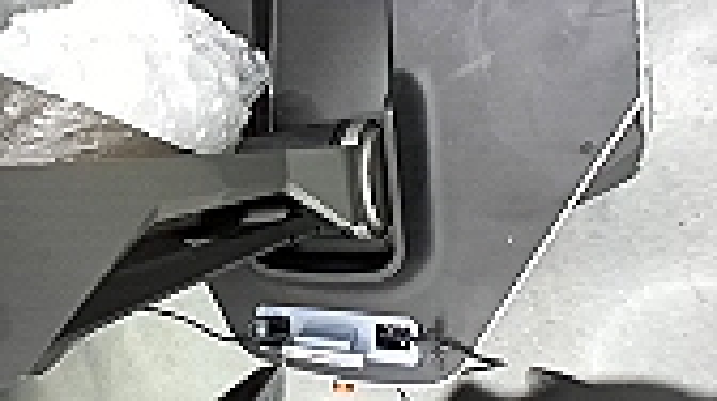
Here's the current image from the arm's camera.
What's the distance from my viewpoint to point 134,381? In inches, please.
approximately 48.9 inches

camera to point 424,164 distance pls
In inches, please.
approximately 15.8 inches

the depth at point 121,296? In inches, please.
approximately 7.0 inches

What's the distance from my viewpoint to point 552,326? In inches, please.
approximately 25.9 inches

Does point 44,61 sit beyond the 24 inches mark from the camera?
no

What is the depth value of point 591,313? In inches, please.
approximately 24.9 inches

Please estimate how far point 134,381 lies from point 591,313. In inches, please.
approximately 52.0 inches

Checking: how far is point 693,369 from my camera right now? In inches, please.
approximately 23.2 inches

